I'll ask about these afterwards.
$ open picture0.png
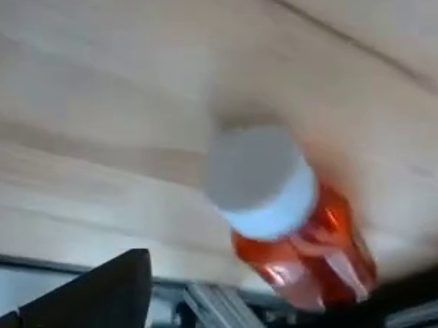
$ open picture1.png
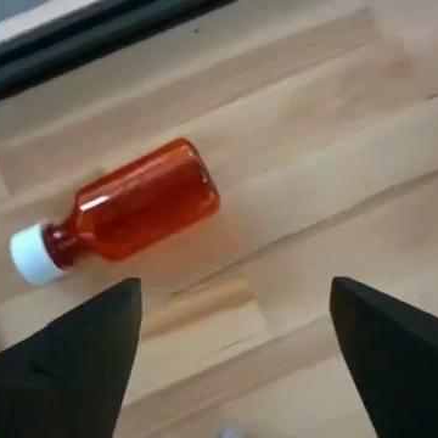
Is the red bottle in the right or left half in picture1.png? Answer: left
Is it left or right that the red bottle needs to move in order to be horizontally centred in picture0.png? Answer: left
